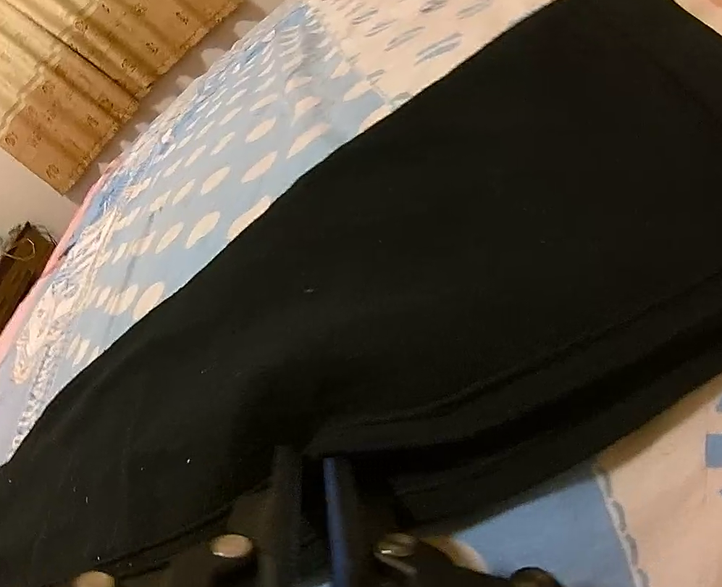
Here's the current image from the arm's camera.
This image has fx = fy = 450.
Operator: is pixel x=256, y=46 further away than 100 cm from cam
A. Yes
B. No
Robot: B
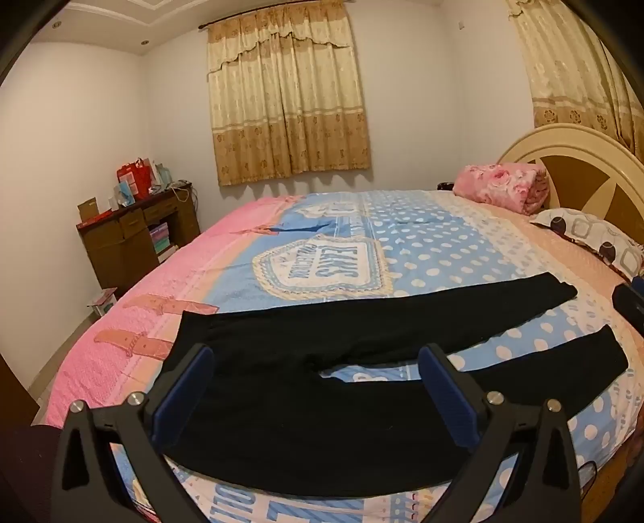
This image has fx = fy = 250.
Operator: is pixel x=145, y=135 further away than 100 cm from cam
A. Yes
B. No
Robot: A
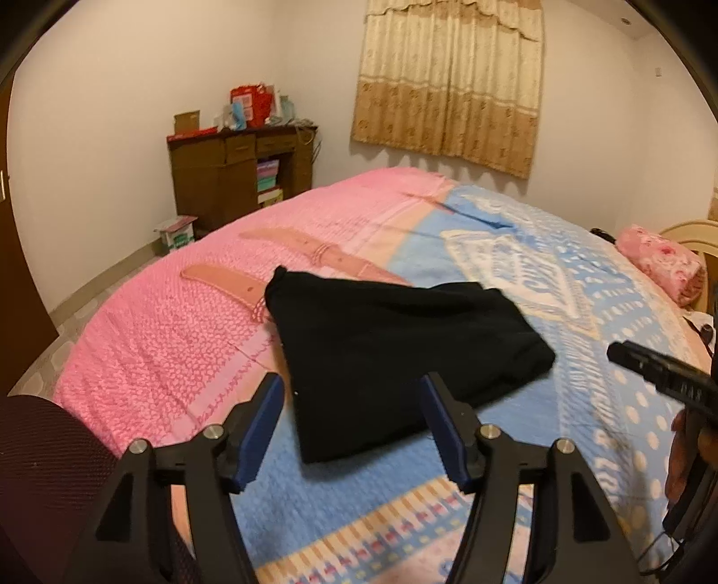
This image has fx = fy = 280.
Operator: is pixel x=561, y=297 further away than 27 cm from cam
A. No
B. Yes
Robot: B
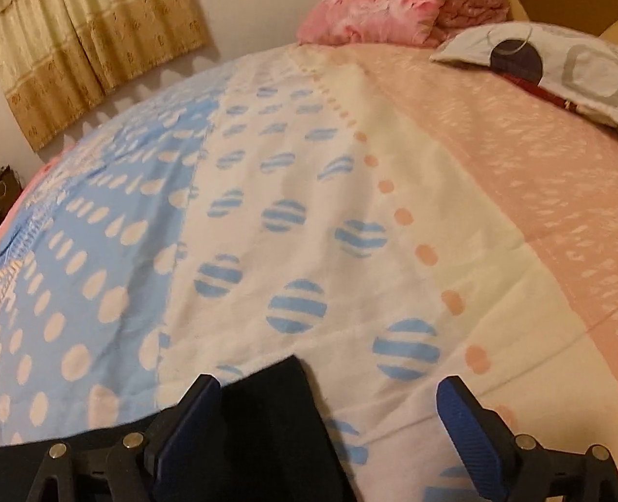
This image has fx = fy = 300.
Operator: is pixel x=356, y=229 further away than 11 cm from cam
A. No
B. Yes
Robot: B
